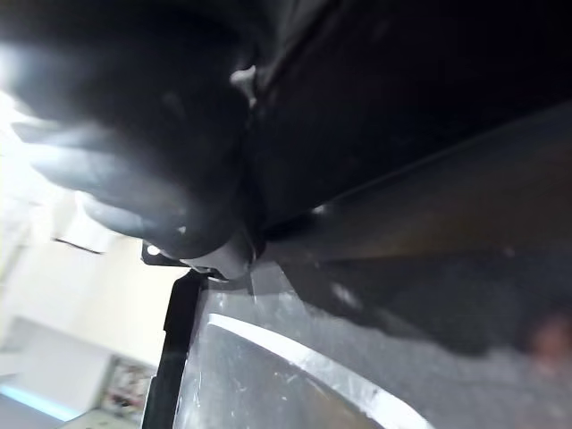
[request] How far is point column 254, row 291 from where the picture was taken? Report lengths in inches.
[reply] It's about 5 inches away.
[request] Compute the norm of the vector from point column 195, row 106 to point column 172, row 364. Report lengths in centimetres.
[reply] I'd say 20 centimetres.
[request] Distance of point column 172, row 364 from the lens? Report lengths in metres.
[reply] It's 0.20 metres away.
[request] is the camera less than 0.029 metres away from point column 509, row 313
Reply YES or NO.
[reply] NO.
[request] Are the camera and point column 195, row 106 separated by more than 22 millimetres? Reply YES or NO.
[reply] YES.
